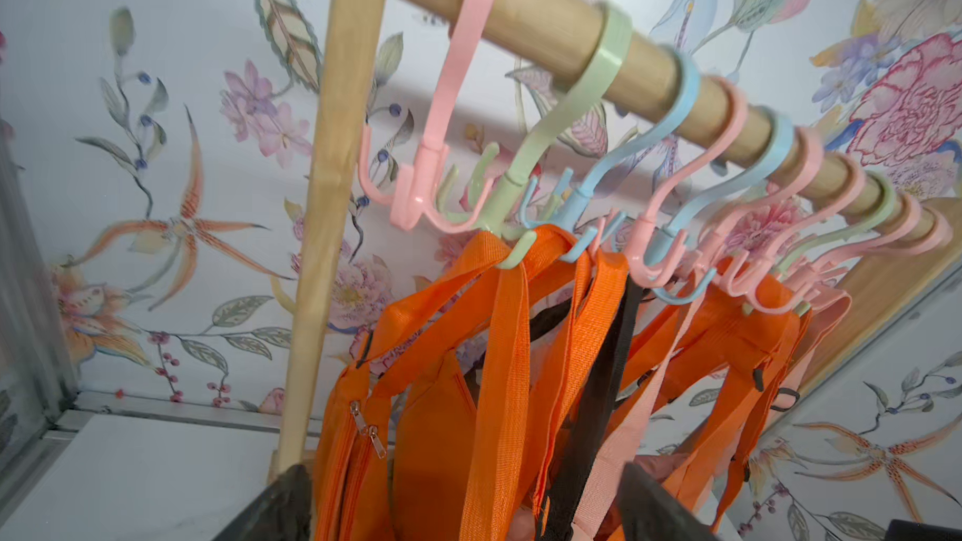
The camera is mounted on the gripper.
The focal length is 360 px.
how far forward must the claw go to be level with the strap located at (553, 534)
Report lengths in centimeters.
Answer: 9.8cm or so.
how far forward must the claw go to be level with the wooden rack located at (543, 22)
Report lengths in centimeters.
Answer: 10.8cm or so.
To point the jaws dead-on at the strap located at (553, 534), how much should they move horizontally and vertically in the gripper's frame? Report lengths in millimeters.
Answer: To line the gripper up with the strap located at (553, 534) in its own frame, it should move 67mm to the right and 193mm down.
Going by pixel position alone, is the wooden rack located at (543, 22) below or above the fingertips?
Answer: In the 2D image, the wooden rack located at (543, 22) is above the fingertips.
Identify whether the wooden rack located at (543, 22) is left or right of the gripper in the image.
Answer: Pretty sure it's right.
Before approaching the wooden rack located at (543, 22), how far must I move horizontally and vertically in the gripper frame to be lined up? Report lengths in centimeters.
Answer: The gripper should go 3.1cm to the right and 11.1cm up.
